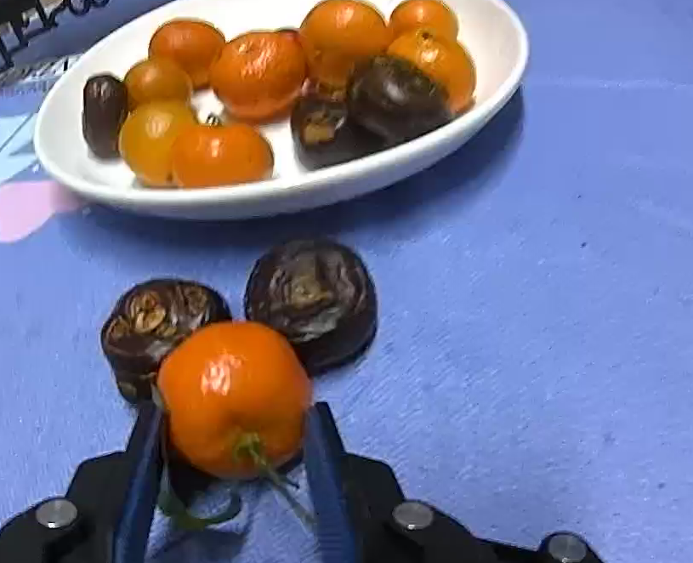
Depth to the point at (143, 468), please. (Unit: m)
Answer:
0.089 m
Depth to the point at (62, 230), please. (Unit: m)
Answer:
0.220 m
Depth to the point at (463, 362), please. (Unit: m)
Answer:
0.154 m
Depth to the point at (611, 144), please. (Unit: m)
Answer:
0.211 m
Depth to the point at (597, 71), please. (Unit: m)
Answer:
0.252 m
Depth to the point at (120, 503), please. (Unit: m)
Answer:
0.077 m
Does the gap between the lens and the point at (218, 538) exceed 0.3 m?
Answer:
nope
